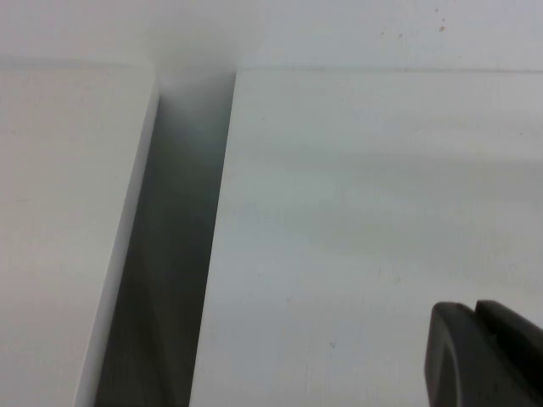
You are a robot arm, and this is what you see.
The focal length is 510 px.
[request] Tell me the distance from the viewpoint to the spot at pixel (66, 108). Spell it out.
[reply] Fifty-two centimetres.
[request] What is the distance between the camera and the spot at pixel (303, 133)? Spell it out.
[reply] Forty-nine centimetres.
[request] Distance between the spot at pixel (18, 21) and the spot at pixel (351, 218) please
Spell it out.
[reply] Forty-three centimetres.
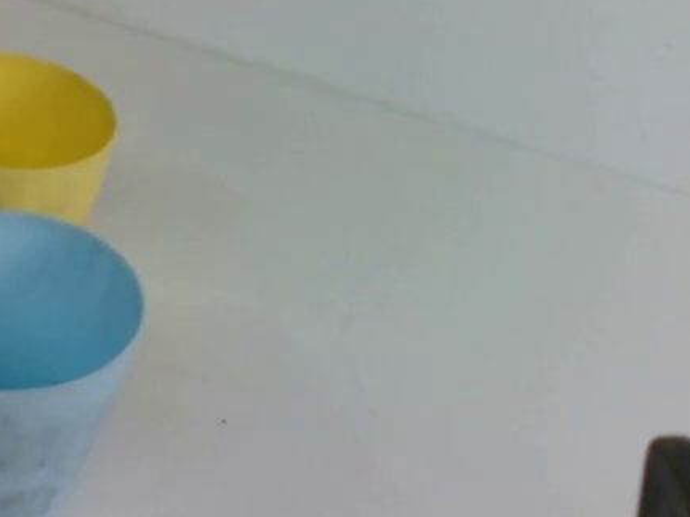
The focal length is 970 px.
[request] Tell me the distance from the viewpoint to the spot at pixel (436, 132). Spell it out.
[reply] Fifty-nine centimetres.
[request] What is the distance between the camera and the spot at pixel (58, 447)? Spell it out.
[reply] Twenty-seven centimetres.
[request] Distance between the spot at pixel (420, 516) and the spot at pixel (442, 199) please
Spell it out.
[reply] Twenty-two centimetres.
